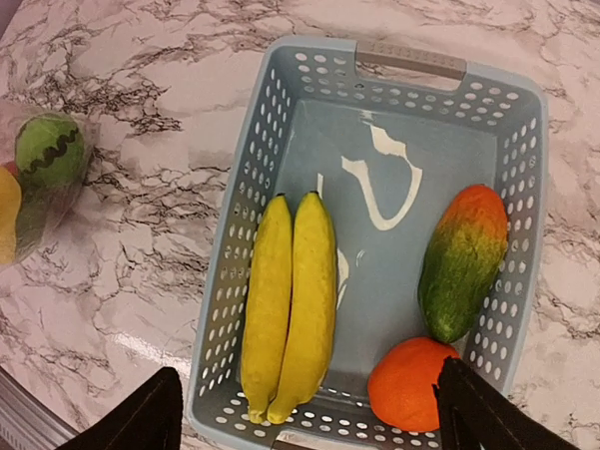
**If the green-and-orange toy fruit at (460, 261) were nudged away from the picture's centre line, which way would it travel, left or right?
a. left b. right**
b

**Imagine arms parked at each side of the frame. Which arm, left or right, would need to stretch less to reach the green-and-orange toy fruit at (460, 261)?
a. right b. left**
a

